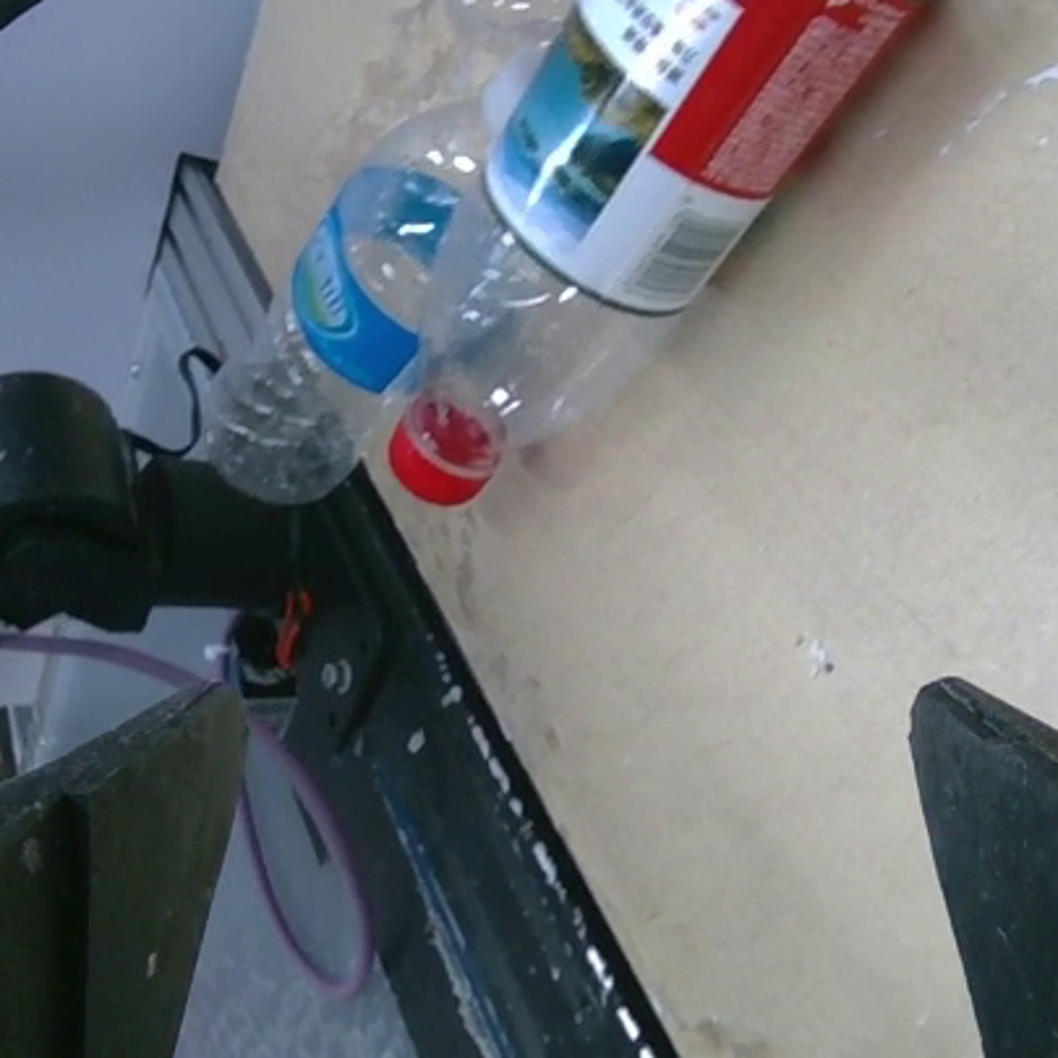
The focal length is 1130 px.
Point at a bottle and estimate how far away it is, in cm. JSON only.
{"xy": [724, 35], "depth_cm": 22.3}
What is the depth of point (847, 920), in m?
0.258
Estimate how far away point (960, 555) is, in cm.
23.5
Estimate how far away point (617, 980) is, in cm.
32.2
